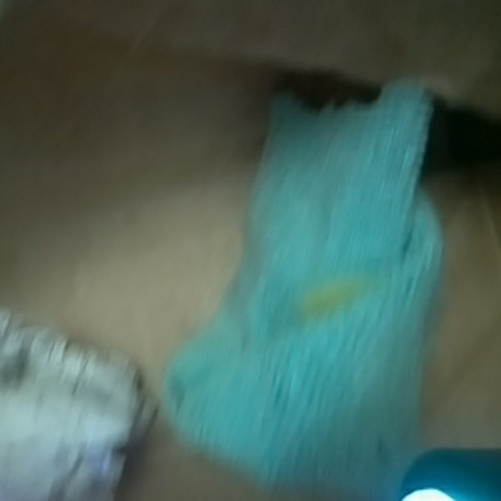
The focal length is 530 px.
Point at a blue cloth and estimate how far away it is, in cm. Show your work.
Pixel: (294, 389)
Edge pixels: (279, 487), (333, 110)
Span in pixels = sqrt((333 - 279)^2 + (487 - 110)^2) = 381 px
True span ≈ 8.2 cm
Depth = focal length * true span / span in pixels = 530 * 8.2 / 381 = 11.4 cm
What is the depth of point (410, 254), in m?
0.10
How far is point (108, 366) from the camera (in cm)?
13.0
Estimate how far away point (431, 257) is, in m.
0.10
